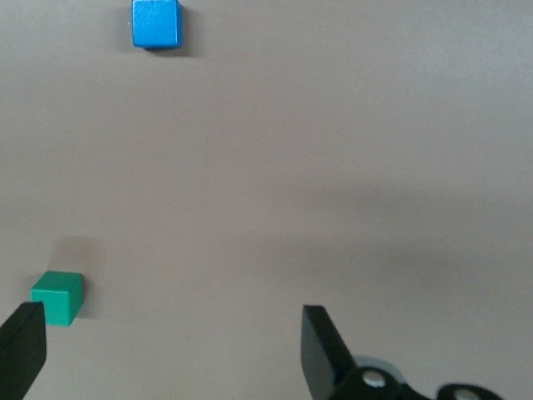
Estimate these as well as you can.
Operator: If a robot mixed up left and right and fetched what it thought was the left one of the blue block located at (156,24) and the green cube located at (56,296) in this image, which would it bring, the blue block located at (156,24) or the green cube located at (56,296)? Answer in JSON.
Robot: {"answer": "the blue block"}
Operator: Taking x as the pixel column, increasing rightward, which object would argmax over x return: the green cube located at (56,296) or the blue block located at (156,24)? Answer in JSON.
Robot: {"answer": "the blue block"}
